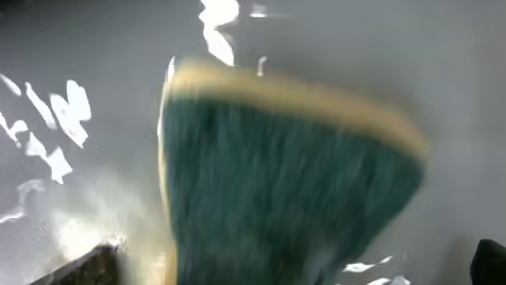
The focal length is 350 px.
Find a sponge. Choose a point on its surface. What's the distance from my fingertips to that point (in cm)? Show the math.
Where the fingertips would meet: pixel (297, 260), depth ≈ 9.5 cm
Sponge: pixel (292, 158), depth ≈ 8.6 cm
Forward = object depth - fingertip depth = 8.6 - 9.5 = -0.9 cm
Right of the fingertips ≈ -0.1 cm
Down from the fingertips ≈ -2.9 cm
Straight-line distance = √(forward² + right² + down²) = √((-0.9)² + (-0.1)² + (-2.9)²) = 3.0 cm
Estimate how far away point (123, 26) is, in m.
0.081
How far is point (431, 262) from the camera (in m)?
0.111
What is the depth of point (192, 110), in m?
0.082
